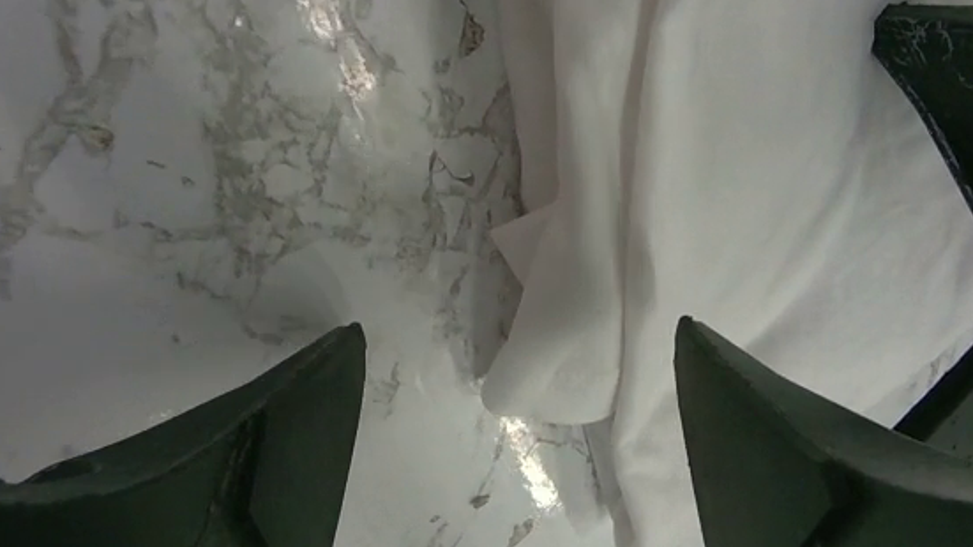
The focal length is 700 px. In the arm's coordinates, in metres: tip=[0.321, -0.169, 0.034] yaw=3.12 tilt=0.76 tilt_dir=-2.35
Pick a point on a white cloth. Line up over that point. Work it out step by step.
White cloth: pixel (731, 172)
Where the gripper would land: (459, 294)
Gap right in the image ≈ 0.058 m
Gap up in the image ≈ 0.029 m
Image right, in the arm's axes = (cos(yaw), sin(yaw)) = (cos(3.12), sin(3.12)) = (-1.000, 0.022)
Image up, in the arm's axes = (-sin(yaw), cos(yaw)) = (-0.022, -1.000)
Move = gap right × image right + gap up × image up = 0.058 × (-1.000, 0.022) + 0.029 × (-0.022, -1.000) = (-0.059, -0.028) m
Goal = tip + move = (0.321, -0.169) + (-0.059, -0.028) = (0.262, -0.197) m
Length of the move = √((-0.059)² + (-0.028)²) = 0.065 m
Lined up before moving (within 0.02 m)? 0.065 ≥ 0.02, so no
